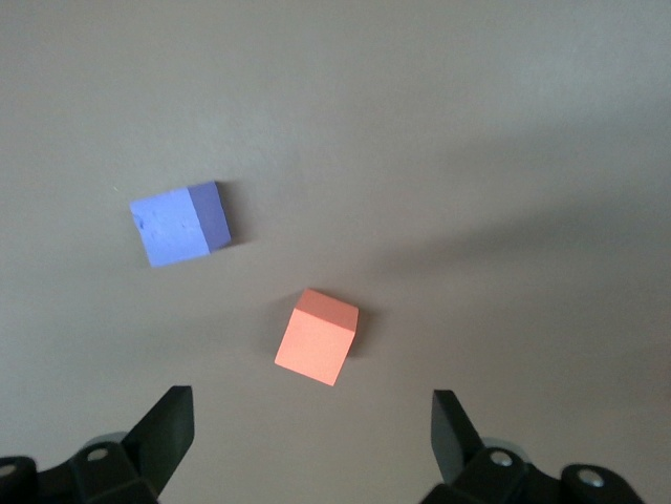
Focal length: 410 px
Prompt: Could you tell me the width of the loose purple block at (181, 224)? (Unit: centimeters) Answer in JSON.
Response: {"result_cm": 8.1}

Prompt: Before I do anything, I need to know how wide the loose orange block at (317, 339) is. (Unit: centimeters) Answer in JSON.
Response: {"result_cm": 6.1}

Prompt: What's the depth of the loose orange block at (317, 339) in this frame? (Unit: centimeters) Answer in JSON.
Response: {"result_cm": 36.8}

